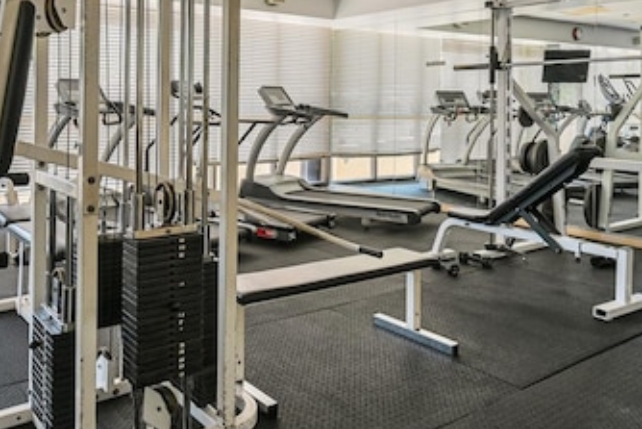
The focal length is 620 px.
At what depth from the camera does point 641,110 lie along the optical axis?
21.0 ft

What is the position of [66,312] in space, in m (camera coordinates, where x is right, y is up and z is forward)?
(-0.86, -0.33, 2.02)

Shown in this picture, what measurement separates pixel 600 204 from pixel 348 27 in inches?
151

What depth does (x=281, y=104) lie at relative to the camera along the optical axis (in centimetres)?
529

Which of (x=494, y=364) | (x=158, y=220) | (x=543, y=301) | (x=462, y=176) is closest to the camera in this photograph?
(x=158, y=220)

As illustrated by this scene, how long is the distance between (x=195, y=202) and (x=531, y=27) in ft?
24.4

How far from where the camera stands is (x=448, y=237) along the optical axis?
239 inches

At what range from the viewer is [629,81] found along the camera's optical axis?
743cm

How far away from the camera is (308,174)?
29.1 feet

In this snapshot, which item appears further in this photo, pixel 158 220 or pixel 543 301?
pixel 543 301

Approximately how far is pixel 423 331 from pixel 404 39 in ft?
18.9

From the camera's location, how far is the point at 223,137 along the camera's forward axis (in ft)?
6.65

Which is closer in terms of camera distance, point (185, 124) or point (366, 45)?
point (185, 124)

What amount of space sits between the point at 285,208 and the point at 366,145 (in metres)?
3.15

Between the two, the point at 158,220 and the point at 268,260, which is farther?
the point at 268,260

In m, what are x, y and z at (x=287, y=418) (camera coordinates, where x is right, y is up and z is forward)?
(-0.14, -0.77, 2.50)

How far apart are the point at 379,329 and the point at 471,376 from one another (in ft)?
2.04

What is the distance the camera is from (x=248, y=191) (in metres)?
6.08

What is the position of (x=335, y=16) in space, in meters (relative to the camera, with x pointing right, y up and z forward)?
(0.17, 2.56, 7.89)

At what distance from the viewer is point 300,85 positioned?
27.2 feet

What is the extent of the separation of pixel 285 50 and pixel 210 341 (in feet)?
21.0

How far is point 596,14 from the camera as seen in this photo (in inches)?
319

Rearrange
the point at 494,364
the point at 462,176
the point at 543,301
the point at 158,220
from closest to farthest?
the point at 158,220
the point at 494,364
the point at 543,301
the point at 462,176
